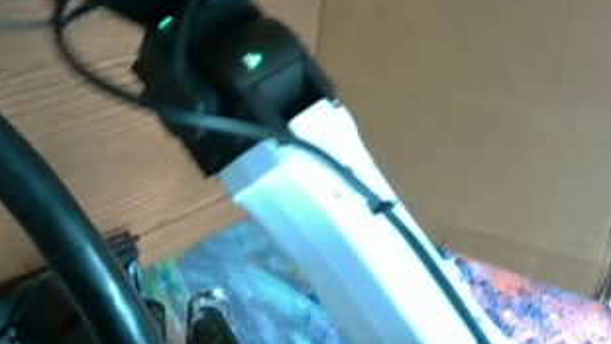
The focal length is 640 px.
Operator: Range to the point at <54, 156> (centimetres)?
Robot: 58.6 cm.
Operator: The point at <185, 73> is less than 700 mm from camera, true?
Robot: Yes.
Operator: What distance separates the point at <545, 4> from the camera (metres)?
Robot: 0.842 m.
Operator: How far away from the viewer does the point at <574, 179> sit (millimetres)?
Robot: 879 mm.
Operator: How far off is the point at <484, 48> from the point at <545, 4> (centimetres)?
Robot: 8.9 cm.
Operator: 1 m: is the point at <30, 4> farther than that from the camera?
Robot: No.
